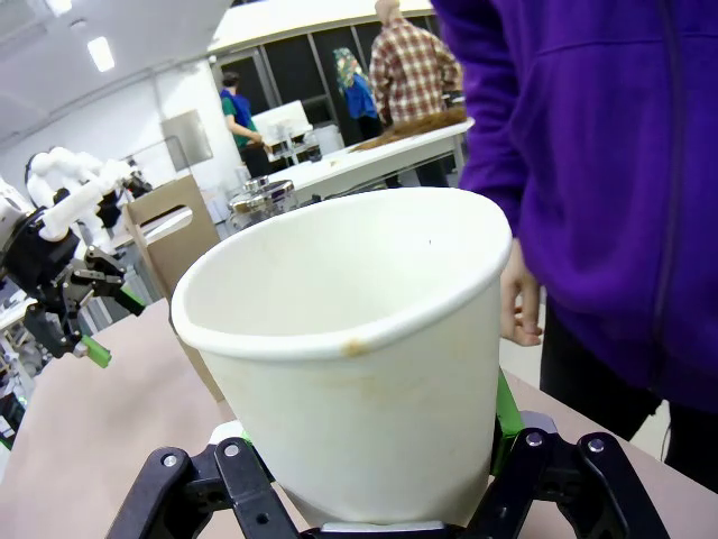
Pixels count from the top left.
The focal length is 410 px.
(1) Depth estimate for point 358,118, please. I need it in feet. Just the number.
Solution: 14
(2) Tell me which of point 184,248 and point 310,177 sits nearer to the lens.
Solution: point 184,248
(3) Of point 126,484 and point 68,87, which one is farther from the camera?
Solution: point 68,87
